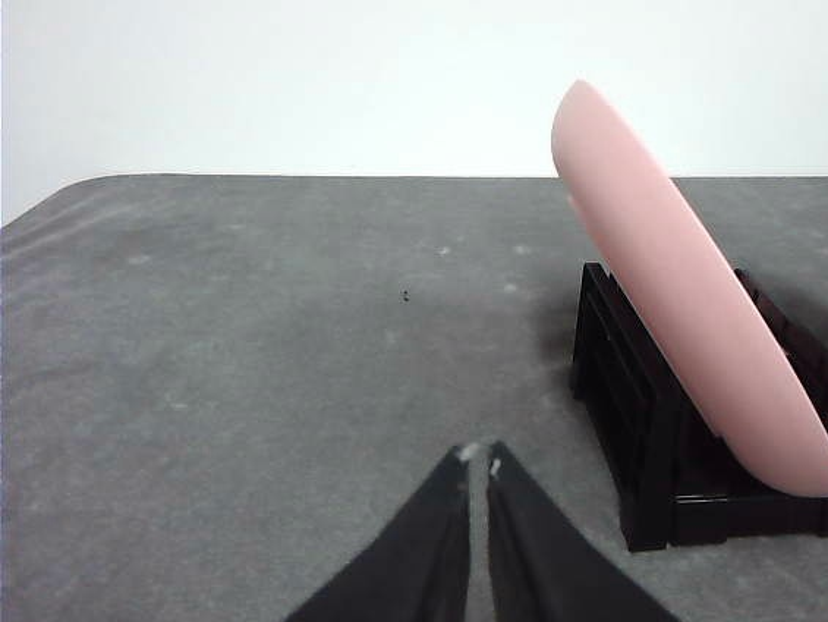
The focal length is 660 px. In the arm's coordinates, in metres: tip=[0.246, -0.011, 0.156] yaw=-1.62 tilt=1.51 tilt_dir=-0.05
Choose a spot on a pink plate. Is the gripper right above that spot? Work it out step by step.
Pink plate: pixel (721, 349)
Where the gripper would land: below the image
Gap right in the image ~ 0.071 m
Gap up in the image ~ 0.077 m
Image right, in the arm's axes = (cos(yaw), sin(yaw)) = (cos(-1.62), sin(-1.62)) = (-0.049, -0.999)
Image up, in the arm's axes = (-sin(yaw), cos(yaw)) = (0.999, -0.049)
Move = gap right * image right + gap up * image up = 0.071 * (-0.049, -0.999) + 0.077 * (0.999, -0.049) = (0.073, -0.075) m
Goal = tip + move = (0.246, -0.011) + (0.073, -0.075) = (0.319, -0.086) m
Distance to move = sqrt(0.073**2 + (-0.075)**2) = 0.105 m
Lined up (within 0.02 m)? 0.105 >= 0.02, so no
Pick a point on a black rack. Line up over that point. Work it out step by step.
Black rack: pixel (685, 489)
Where the gripper would land: below the image
Gap right in the image ~ 0.085 m
Gap up in the image ~ 0.122 m
Image right, in the arm's axes = (cos(yaw), sin(yaw)) = (cos(-1.62), sin(-1.62)) = (-0.049, -0.999)
Image up, in the arm's axes = (-sin(yaw), cos(yaw)) = (0.999, -0.049)
Move = gap right * image right + gap up * image up = 0.085 * (-0.049, -0.999) + 0.122 * (0.999, -0.049) = (0.118, -0.091) m
Goal = tip + move = (0.246, -0.011) + (0.118, -0.091) = (0.364, -0.102) m
Distance to move = sqrt(0.118**2 + (-0.091)**2) = 0.149 m
Lined up to begin with (within 0.02 m)? 0.149 >= 0.02, so no
